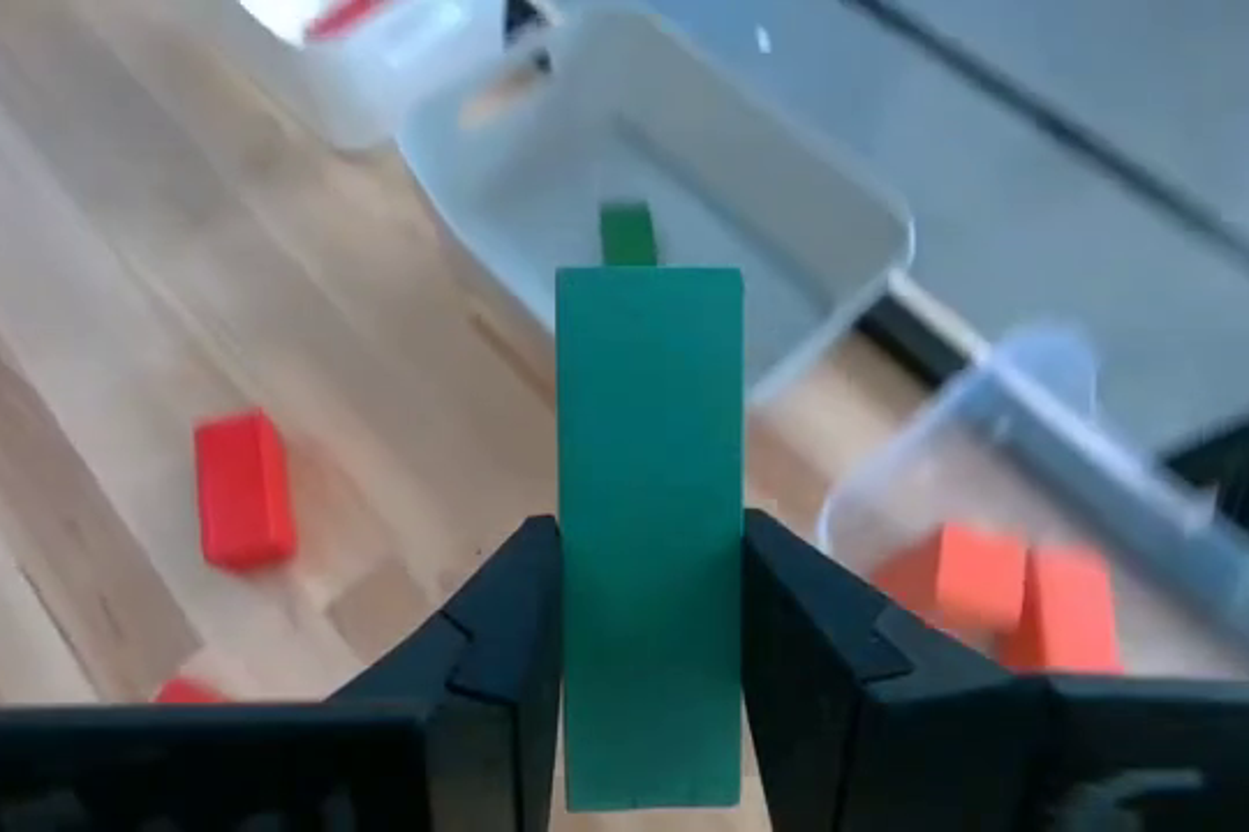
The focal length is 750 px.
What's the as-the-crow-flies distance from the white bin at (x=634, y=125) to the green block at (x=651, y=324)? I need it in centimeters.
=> Approximately 34.4 cm.
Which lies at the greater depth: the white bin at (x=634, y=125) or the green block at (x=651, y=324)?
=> The white bin.
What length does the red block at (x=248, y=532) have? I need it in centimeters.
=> Approximately 6.5 cm.
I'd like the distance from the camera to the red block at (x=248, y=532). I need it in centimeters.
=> Approximately 29.9 cm.
